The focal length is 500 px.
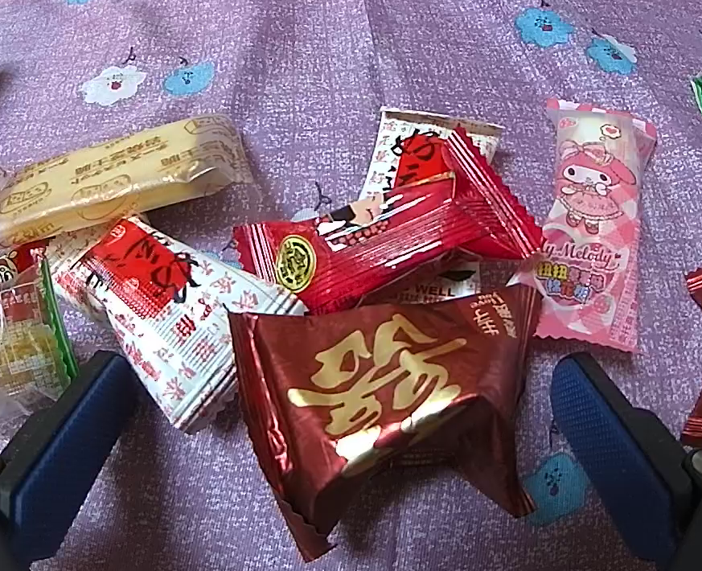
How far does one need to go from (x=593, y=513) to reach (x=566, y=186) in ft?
0.27

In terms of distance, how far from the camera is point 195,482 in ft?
0.34

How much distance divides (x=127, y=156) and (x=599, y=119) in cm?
14.7

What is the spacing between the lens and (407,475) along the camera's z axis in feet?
0.35

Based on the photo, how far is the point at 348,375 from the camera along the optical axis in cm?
9.1

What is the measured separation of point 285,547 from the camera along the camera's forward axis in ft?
0.32

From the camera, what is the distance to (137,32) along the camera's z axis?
0.18m

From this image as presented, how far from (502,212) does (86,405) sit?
9.9 centimetres

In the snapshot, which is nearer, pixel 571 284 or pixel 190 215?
pixel 571 284

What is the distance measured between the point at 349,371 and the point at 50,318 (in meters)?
0.07

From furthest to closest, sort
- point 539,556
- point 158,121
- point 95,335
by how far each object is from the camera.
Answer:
point 158,121 > point 95,335 > point 539,556

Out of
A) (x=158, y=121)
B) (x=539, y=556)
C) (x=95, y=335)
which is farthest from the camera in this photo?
(x=158, y=121)

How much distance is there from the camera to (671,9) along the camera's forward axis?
8.07 inches

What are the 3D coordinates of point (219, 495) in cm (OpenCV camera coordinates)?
(-2.9, 4.9, 10.3)

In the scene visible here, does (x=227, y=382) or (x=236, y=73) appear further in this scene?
(x=236, y=73)

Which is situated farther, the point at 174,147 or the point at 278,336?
the point at 174,147

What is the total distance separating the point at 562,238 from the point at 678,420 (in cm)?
6.2

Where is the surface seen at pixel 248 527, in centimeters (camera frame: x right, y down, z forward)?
(-2.2, 5.5, 10.0)

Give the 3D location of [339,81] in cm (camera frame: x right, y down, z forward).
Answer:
(-0.4, -7.2, 16.5)

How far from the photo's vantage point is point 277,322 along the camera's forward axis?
0.336ft

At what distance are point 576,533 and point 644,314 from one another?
0.06 meters

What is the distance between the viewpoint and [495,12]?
181 millimetres

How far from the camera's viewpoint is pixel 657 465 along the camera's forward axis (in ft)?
0.23
